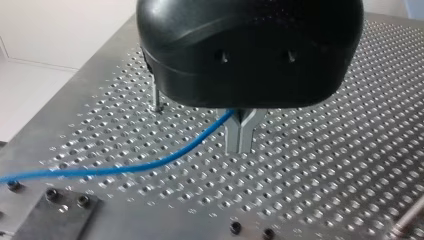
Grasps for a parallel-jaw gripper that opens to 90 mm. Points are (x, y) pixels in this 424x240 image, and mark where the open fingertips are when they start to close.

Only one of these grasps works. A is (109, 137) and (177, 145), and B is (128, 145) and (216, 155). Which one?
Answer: B

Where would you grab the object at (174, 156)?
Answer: [[141, 138], [210, 158]]

